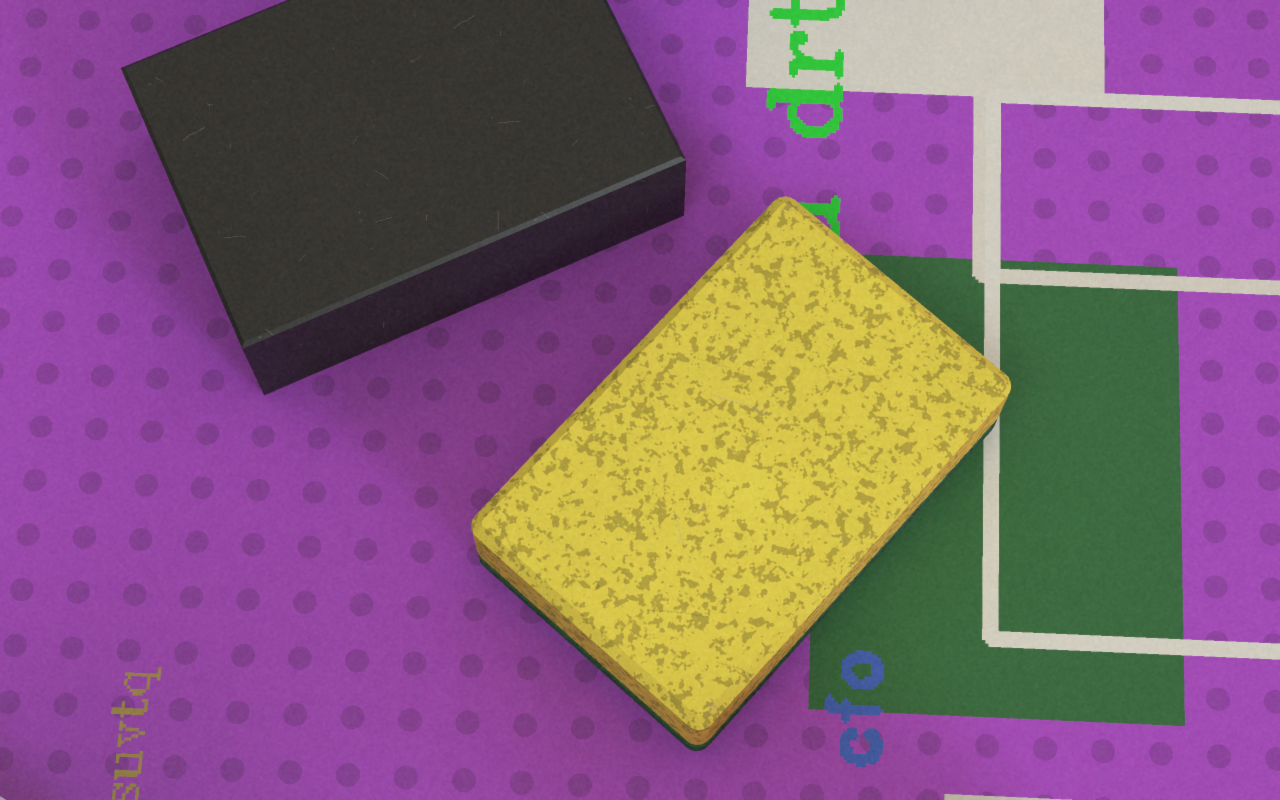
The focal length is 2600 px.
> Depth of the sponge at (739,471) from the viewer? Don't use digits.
Four hundred sixty-six millimetres
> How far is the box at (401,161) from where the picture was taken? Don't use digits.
Four hundred seventy-nine millimetres
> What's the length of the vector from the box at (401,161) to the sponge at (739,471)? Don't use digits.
Eighty-five millimetres
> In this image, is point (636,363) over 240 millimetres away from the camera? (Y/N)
Y
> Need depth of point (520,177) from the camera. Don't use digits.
Four hundred seventy-eight millimetres
